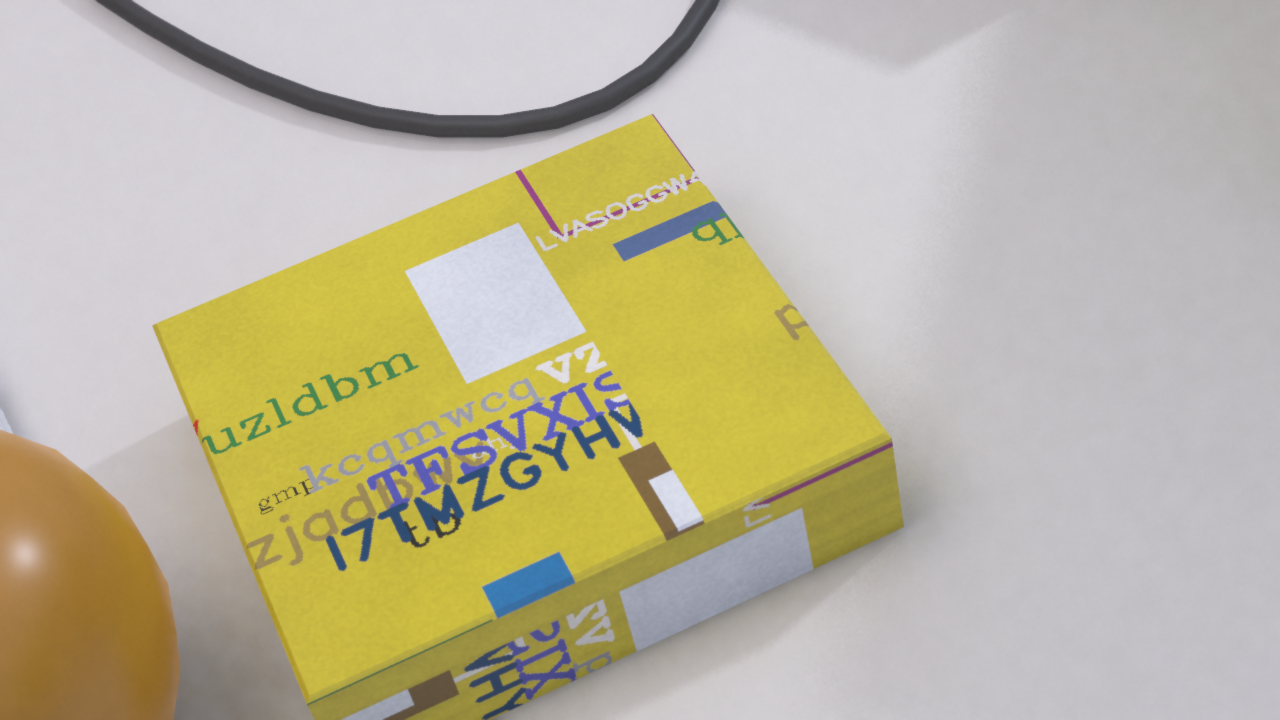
- Please tell me the depth of the point at [342, 717] as seen from the camera.
- 30.7 centimetres
- Please tell me the depth of the point at [920, 120] as seen from the camera.
- 39.4 centimetres
- Please tell me the depth of the box near [525, 435] as seen from the camera.
- 32.9 centimetres
- Please tell me the depth of the point at [137, 687] as seen from the camera.
- 29.2 centimetres
